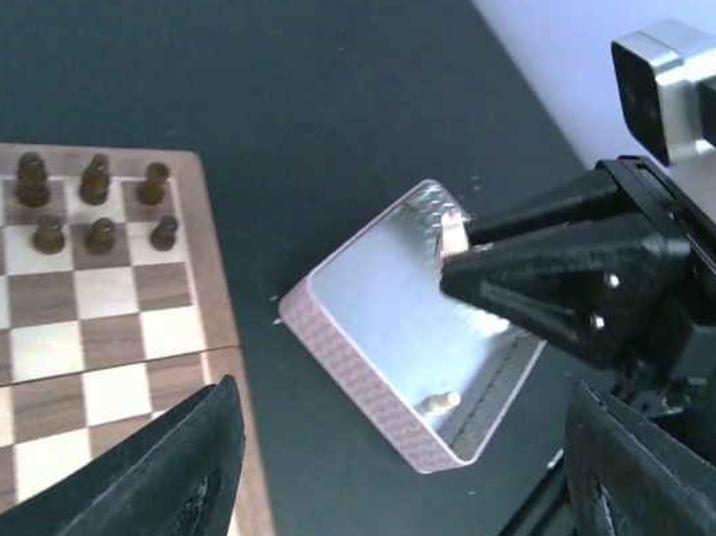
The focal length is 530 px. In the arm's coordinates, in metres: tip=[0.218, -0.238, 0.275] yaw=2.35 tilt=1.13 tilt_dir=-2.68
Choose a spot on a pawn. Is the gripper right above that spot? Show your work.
Pawn: pixel (163, 237)
Where the gripper would land: (137, 517)
Offset right in the picture ~ -0.031 m, after correcting for the viewing angle (in raw pixels, the point is right of the landing spot)
Offset up in the picture ~ 0.148 m
Picture right, in the arm's axes = (cos(yaw), sin(yaw)) = (cos(2.35), sin(2.35)) = (-0.703, 0.711)
Picture up, in the arm's axes = (-sin(yaw), cos(yaw)) = (-0.711, -0.703)
Move = offset right * picture right + offset up * picture up = -0.031 * (-0.703, 0.711) + 0.148 * (-0.711, -0.703) = (-0.083, -0.126) m
Goal = tip + move = (0.218, -0.238) + (-0.083, -0.126) = (0.135, -0.364) m
Distance to move = sqrt((-0.083)**2 + (-0.126)**2) = 0.151 m
Lined up (within 0.02 m)? 0.151 >= 0.02, so no
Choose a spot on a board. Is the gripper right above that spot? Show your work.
Board: pixel (93, 342)
Where the gripper would land: (137, 517)
Offset right in the picture ~ -0.049 m
Offset up in the picture ~ 0.080 m
Picture right, in the arm's axes = (cos(yaw), sin(yaw)) = (cos(2.35), sin(2.35)) = (-0.703, 0.711)
Picture up, in the arm's axes = (-sin(yaw), cos(yaw)) = (-0.711, -0.703)
Move = offset right * picture right + offset up * picture up = -0.049 * (-0.703, 0.711) + 0.080 * (-0.711, -0.703) = (-0.022, -0.091) m
Goal = tip + move = (0.218, -0.238) + (-0.022, -0.091) = (0.196, -0.329) m
Distance to move = sqrt((-0.022)**2 + (-0.091)**2) = 0.094 m
Lined up (within 0.02 m)? 0.094 >= 0.02, so no
